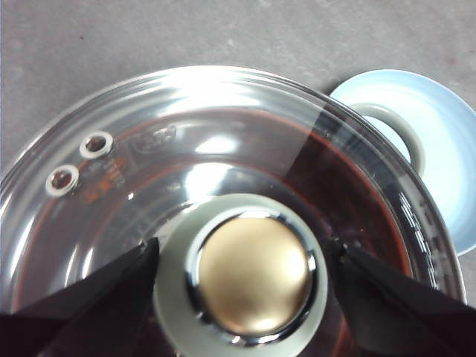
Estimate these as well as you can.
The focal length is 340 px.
In which direction and by how much should the end effector translate sideways to align with the blue plate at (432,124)?
22.1 cm to the right
quick check: the lid at (175,152) left or right of the tool tip
Left
Report the distance the blue plate lies ahead of the fingertips along the gripper's heading.
28.0 cm
Approach-axis distance from fingertips to the lid at (175,152), please.
9.7 cm
Does the hand have to go higher or lower in its camera image to point at the lid at (175,152)?
Up
